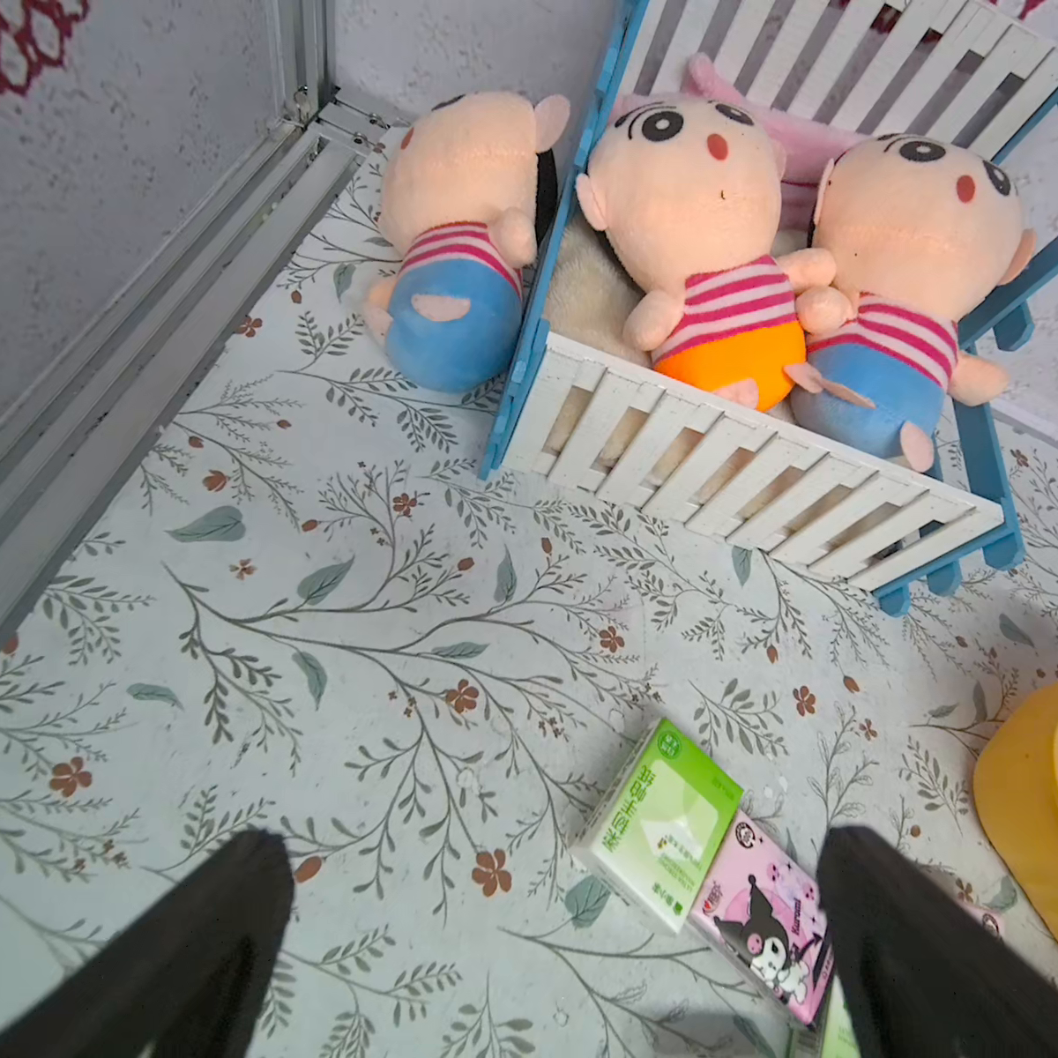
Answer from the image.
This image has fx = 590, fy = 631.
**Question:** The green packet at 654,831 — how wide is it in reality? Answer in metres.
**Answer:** 0.057 metres

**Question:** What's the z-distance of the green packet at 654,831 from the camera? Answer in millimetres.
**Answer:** 273 millimetres

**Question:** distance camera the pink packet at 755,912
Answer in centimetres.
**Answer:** 27.3 centimetres

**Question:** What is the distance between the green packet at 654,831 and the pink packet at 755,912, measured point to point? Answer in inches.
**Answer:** 2.3 inches

